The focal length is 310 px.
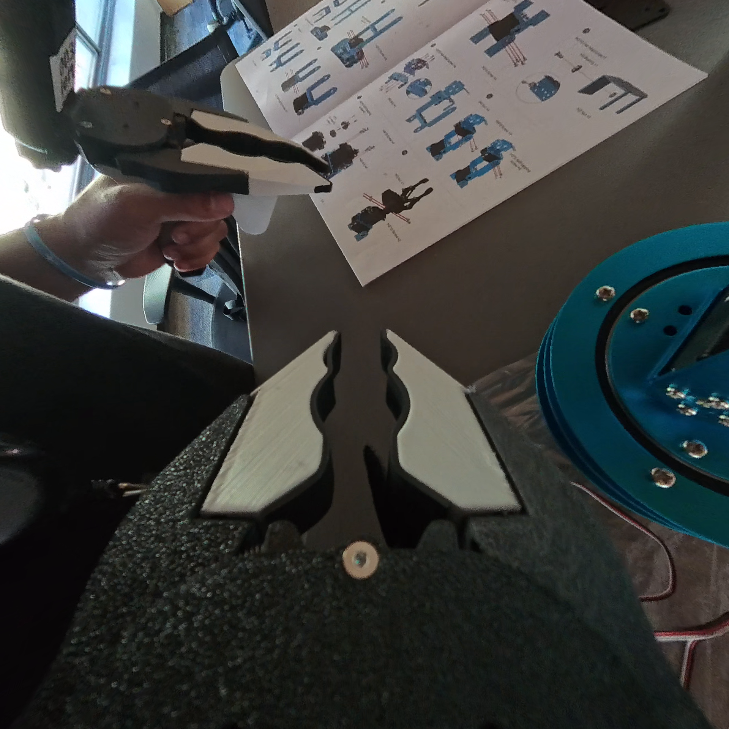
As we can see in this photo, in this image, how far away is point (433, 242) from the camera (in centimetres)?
24.4

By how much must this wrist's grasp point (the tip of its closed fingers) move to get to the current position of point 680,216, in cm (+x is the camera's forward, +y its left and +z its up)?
(4.4, -20.4, 7.9)

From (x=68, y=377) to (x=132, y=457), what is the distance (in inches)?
2.28

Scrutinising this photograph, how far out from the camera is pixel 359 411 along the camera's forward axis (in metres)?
0.221

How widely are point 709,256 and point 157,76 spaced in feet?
3.583

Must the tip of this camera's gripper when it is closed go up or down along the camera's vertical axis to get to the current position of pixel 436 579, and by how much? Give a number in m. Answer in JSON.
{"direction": "down", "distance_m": 0.050}

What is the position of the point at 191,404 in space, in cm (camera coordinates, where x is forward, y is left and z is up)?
(22.7, 12.8, -3.0)

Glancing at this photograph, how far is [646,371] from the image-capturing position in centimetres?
11.4

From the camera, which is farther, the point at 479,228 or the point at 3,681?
the point at 479,228

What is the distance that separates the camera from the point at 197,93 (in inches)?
30.57

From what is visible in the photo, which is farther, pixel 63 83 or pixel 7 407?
pixel 63 83

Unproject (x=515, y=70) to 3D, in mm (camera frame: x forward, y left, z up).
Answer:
(268, -132, 258)

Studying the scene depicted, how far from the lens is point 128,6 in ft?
9.083

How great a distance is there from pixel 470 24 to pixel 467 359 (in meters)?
0.339

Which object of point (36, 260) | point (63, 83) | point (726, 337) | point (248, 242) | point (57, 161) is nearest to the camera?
point (726, 337)

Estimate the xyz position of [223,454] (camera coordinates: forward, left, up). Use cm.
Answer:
(7.5, 3.5, -2.2)

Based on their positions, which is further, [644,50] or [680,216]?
[644,50]

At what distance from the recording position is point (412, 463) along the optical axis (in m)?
0.073

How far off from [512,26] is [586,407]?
369mm

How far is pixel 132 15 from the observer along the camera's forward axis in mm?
2693

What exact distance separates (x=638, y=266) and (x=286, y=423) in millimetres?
150

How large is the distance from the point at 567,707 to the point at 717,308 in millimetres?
131

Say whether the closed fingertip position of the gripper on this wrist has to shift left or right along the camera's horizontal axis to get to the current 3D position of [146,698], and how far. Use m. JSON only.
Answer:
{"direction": "left", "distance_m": 0.026}

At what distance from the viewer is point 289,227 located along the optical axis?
29.6cm

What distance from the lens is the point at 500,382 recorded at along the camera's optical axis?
0.198 metres

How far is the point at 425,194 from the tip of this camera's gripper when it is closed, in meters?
0.176

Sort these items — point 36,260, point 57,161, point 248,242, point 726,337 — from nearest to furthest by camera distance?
point 726,337, point 57,161, point 36,260, point 248,242
